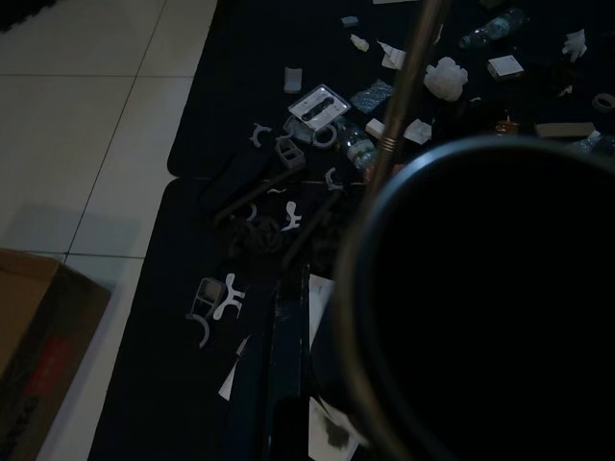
distance from camera to point x=258, y=105: 37 inches
farther one between point x=280, y=204 and point x=201, y=101: point x=201, y=101
point x=311, y=258/point x=355, y=100 farther from lens: point x=355, y=100
depth reading for point x=169, y=256: 30 inches
d(point x=311, y=258, point x=355, y=100): 17 inches
